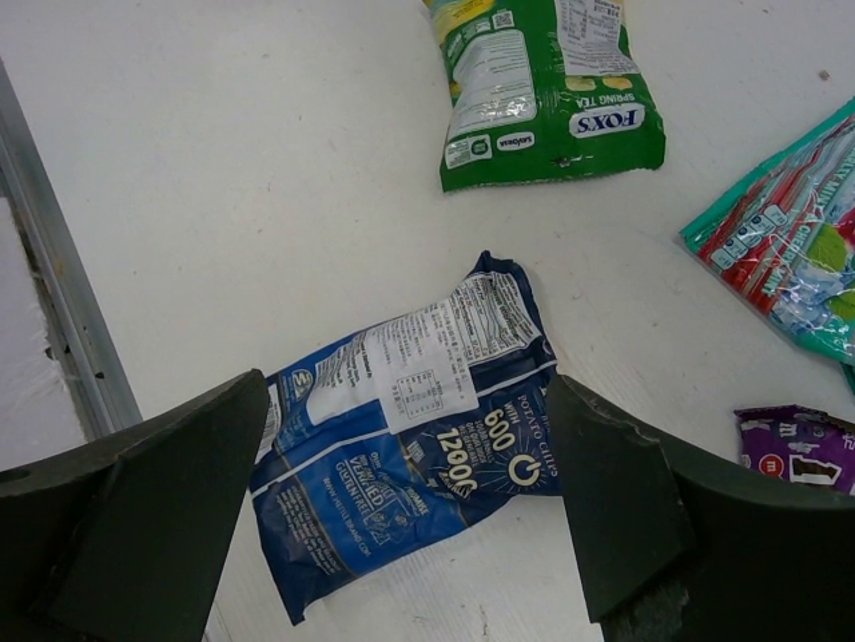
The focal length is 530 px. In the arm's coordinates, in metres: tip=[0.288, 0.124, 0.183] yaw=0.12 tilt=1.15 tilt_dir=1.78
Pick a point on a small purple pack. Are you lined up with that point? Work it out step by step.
Small purple pack: pixel (796, 444)
Spot straight below the gripper: (464, 423)
Gap right in the image ≈ 0.161 m
Gap up in the image ≈ -0.011 m
Image right, in the arm's axes = (cos(yaw), sin(yaw)) = (cos(0.12), sin(0.12)) = (0.993, 0.120)
Image up, in the arm's axes = (-sin(yaw), cos(yaw)) = (-0.120, 0.993)
Move = gap right × image right + gap up × image up = 0.161 × (0.993, 0.120) + (-0.011) × (-0.120, 0.993) = (0.161, 0.008) m
Goal = tip + move = (0.288, 0.124) + (0.161, 0.008) = (0.449, 0.132) m
Distance to move = √(0.161² + 0.008²) = 0.161 m
Lined up (within 0.02 m)? 0.161 ≥ 0.02, so no
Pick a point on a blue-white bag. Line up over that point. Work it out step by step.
Blue-white bag: pixel (414, 424)
Spot straight below the gripper: (464, 423)
Gap right in the image ≈ -0.026 m
Gap up in the image ≈ -0.001 m
Image right, in the arm's axes = (cos(yaw), sin(yaw)) = (cos(0.12), sin(0.12)) = (0.993, 0.120)
Image up, in the arm's axes = (-sin(yaw), cos(yaw)) = (-0.120, 0.993)
Move = gap right × image right + gap up × image up = -0.026 × (0.993, 0.120) + (-0.001) × (-0.120, 0.993) = (-0.026, -0.004) m
Goal = tip + move = (0.288, 0.124) + (-0.026, -0.004) = (0.262, 0.120) m
Distance to move = √((-0.026)² + (-0.004)²) = 0.026 m
Lined up to begin with (within 0.02 m)? 0.026 ≥ 0.02, so no
